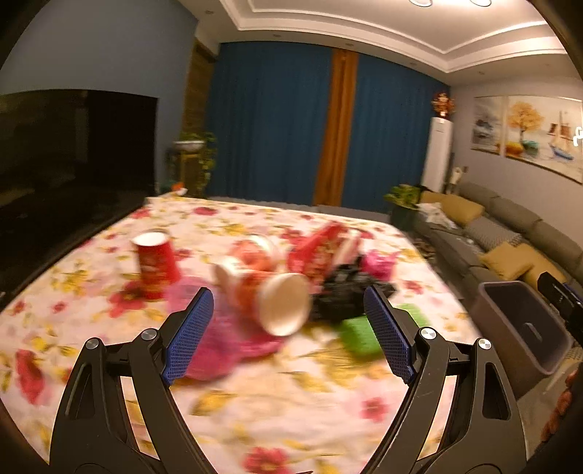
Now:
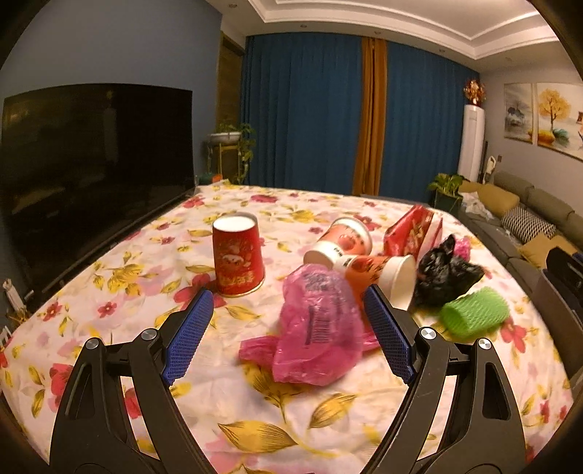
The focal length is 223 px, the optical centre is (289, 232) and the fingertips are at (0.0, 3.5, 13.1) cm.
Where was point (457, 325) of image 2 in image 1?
[354, 343]
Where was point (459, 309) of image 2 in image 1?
[358, 327]
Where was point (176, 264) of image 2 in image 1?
[114, 271]
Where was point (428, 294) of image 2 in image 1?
[328, 310]
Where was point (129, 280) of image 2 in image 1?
[78, 284]
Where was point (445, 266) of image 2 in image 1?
[347, 283]
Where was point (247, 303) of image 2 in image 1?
[161, 307]
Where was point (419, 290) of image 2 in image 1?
[318, 306]
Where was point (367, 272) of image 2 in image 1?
[254, 286]
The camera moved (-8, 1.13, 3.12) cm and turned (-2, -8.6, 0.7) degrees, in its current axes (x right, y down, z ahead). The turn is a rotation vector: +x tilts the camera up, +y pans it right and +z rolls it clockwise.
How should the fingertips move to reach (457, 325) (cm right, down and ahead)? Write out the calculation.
Match in image 1: (354, 343)
Lens distortion: too large to triangulate
Depth by eye ≈ 17.6 cm
Right of the camera ≈ 18.5 cm
Down from the camera ≈ 10.2 cm
Offset = (right, down, depth) - fingertips = (18.5, 10.2, 17.6) - (0.0, 3.5, 13.1) = (18.5, 6.7, 4.5) cm
Between the fingers? no
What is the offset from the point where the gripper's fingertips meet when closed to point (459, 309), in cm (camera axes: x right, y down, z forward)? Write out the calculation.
Match in image 1: (358, 327)
Lens distortion: too large to triangulate
Depth by eye ≈ 18.2 cm
Right of the camera ≈ 18.9 cm
Down from the camera ≈ 8.5 cm
Offset = (right, down, depth) - fingertips = (18.9, 8.5, 18.2) - (0.0, 3.5, 13.1) = (18.9, 5.0, 5.1) cm
Between the fingers? no
